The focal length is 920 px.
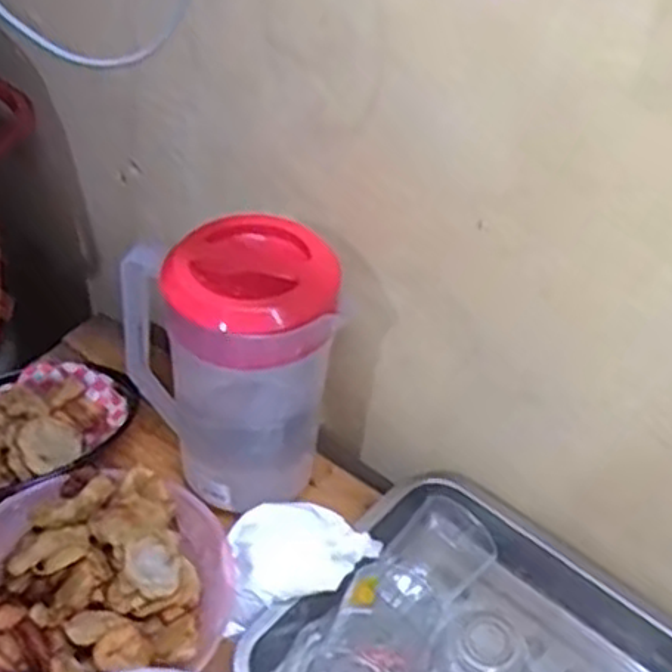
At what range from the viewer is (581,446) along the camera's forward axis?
644mm

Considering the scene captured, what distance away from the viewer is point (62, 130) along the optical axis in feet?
3.311

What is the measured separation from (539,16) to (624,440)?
286 mm

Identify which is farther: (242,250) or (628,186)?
(242,250)

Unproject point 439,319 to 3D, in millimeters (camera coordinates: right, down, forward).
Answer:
(80, -12, 717)

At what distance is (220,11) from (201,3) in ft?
0.075

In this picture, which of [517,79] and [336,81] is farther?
[336,81]

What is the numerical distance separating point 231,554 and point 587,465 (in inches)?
10.84

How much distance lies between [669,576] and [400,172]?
1.168 feet

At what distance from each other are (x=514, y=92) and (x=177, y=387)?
1.115 ft

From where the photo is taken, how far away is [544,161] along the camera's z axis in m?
0.594

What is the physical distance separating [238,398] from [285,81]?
0.790ft

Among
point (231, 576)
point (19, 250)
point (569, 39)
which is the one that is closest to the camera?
point (569, 39)

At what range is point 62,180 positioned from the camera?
41.86 inches

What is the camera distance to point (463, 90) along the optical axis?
608 mm

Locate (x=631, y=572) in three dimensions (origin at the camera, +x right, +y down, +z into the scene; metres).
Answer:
(0.224, 0.180, 0.695)

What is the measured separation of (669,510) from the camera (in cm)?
65.0

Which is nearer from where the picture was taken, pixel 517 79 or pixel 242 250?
pixel 517 79

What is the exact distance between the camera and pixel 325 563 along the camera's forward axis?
0.685 metres

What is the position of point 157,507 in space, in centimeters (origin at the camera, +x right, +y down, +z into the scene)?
(-14.4, 13.8, 72.9)

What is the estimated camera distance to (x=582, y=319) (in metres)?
0.624

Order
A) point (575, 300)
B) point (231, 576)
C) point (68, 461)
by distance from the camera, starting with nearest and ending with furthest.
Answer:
1. point (575, 300)
2. point (231, 576)
3. point (68, 461)

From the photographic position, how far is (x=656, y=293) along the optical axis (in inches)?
22.49
